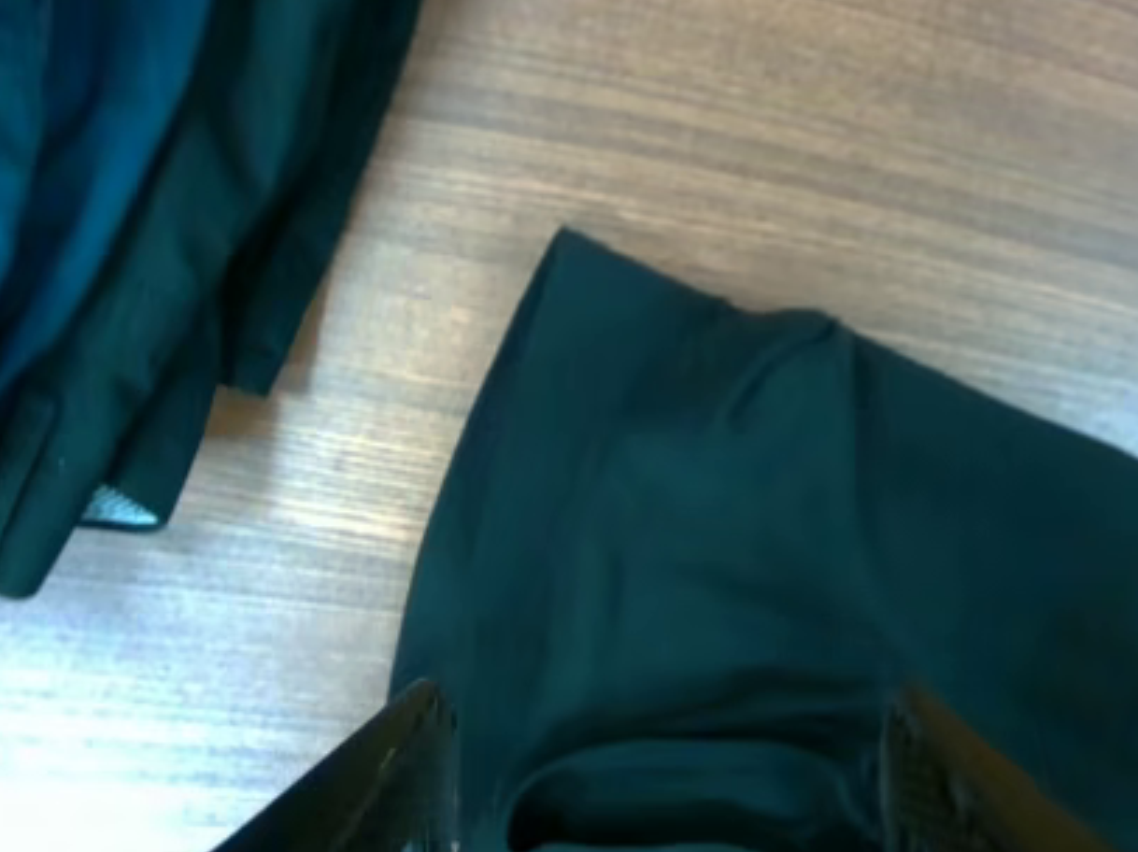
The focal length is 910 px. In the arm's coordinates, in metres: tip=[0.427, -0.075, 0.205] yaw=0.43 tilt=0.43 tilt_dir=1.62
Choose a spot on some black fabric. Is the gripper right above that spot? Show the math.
Black fabric: pixel (761, 528)
Where the gripper would land: (565, 468)
Error right in the image: about 0.066 m
Error up in the image: about -0.021 m
Image right, in the arm's axes = (cos(yaw), sin(yaw)) = (cos(0.43), sin(0.43)) = (0.909, 0.417)
Image up, in the arm's axes = (-sin(yaw), cos(yaw)) = (-0.417, 0.909)
Move = error right * image right + error up * image up = 0.066 * (0.909, 0.417) + (-0.021) * (-0.417, 0.909) = (0.069, 0.008) m
Goal = tip + move = (0.427, -0.075) + (0.069, 0.008) = (0.496, -0.067) m
Distance to move = sqrt(0.069^2 + 0.008^2) = 0.069 m
Lined up (within 0.02 m)? 0.069 >= 0.02, so no
